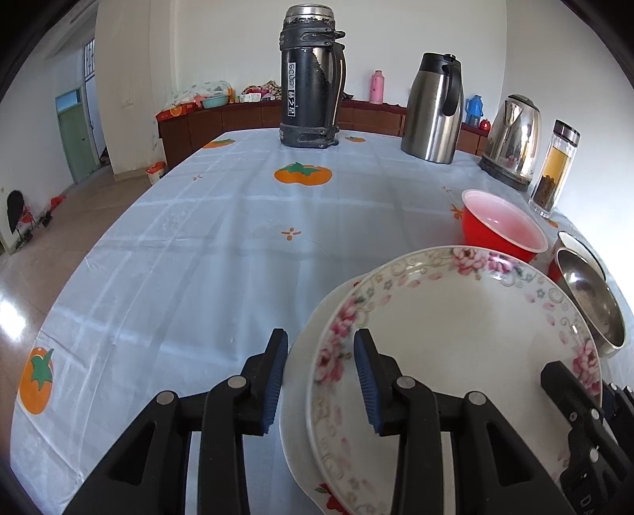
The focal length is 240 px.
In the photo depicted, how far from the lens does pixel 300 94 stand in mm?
381

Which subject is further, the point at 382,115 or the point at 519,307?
the point at 382,115

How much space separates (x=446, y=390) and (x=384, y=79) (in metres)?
2.480

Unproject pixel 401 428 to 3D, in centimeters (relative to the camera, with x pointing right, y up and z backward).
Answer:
(2.5, -4.9, -6.2)

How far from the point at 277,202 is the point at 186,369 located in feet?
0.708

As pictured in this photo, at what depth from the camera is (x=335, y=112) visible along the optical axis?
16.29 inches

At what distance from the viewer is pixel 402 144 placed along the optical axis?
19.12 inches

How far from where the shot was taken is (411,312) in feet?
0.459

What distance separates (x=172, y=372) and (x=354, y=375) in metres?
0.120

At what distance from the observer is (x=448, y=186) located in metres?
0.361

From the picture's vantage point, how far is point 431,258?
145mm

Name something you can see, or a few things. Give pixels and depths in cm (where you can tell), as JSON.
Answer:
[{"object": "glass bottle", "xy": [554, 170]}, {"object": "desk", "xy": [206, 253], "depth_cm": 21.8}, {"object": "kettle", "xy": [513, 138]}, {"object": "plain plate", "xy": [295, 412], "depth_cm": 8.7}, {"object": "floral plate", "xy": [455, 336], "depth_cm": 13.4}, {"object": "dark flask", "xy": [311, 79], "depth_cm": 36.0}]

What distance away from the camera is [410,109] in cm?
42.4

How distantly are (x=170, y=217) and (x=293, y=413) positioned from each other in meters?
0.289

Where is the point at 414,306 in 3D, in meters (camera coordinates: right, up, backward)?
(0.058, -0.020, -0.142)

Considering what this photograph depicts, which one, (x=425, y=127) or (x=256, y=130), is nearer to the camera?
(x=425, y=127)

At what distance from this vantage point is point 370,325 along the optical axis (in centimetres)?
13.3

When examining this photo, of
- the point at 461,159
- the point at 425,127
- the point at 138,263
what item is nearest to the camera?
the point at 138,263
